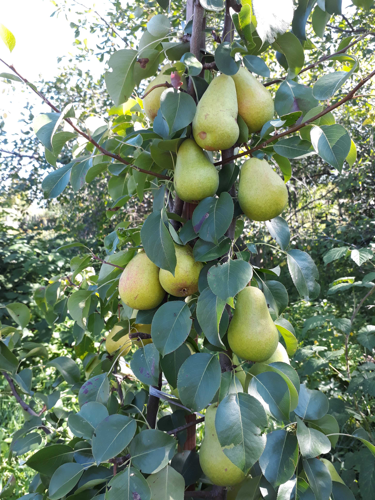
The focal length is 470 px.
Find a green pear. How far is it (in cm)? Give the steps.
Pixel: (217, 455)
Edges: (207, 408), (226, 485)
Size in the image = √((226 - 207)² + (485 - 408)²) = 79 px
Actual size ≈ 9.5 cm
Distance from the camera = focal length × actual size / size in the image = 470 × 9.5 / 79 = 56.5 cm
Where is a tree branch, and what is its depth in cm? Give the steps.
Pixel: (186, 426)
Edges: (167, 433), (204, 418)
Size in the image = √((204 - 167)² + (433 - 418)²) = 40 px
Actual size ≈ 5.3 cm
Distance from the camera = focal length × actual size / size in the image = 470 × 5.3 / 40 = 62.3 cm
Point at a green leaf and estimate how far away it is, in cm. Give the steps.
Pixel: (241, 429)
Edges: (237, 393), (246, 473)
Size in the image = √((246 - 237)² + (473 - 393)²) = 81 px
Actual size ≈ 8.4 cm
Distance from the camera = focal length × actual size / size in the image = 470 × 8.4 / 81 = 48.7 cm
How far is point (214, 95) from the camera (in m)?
0.55
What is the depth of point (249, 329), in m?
0.54
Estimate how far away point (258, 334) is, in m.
0.54
